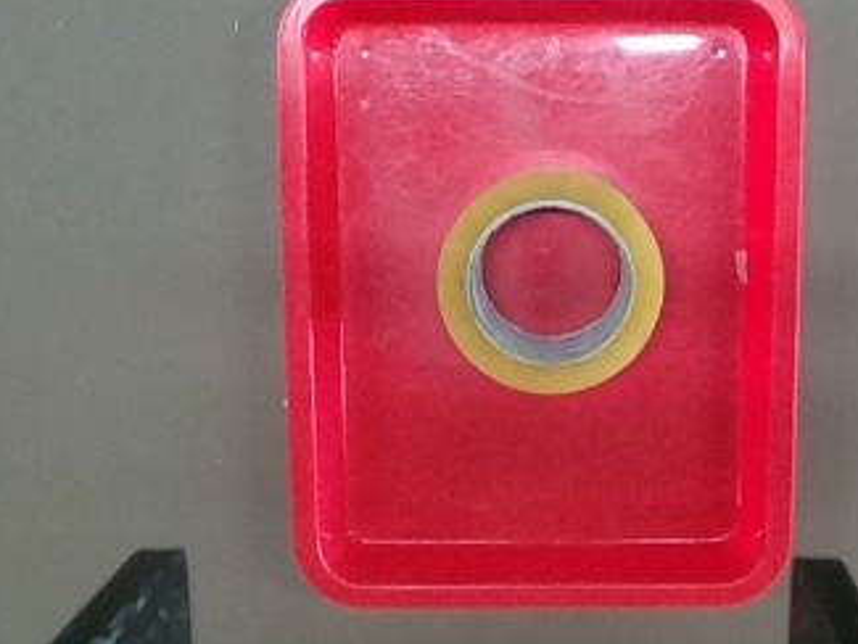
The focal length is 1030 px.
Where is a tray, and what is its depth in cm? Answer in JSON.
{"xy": [769, 233], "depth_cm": 53.6}
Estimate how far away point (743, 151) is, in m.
0.548
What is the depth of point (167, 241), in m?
0.551
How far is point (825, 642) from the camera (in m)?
0.127
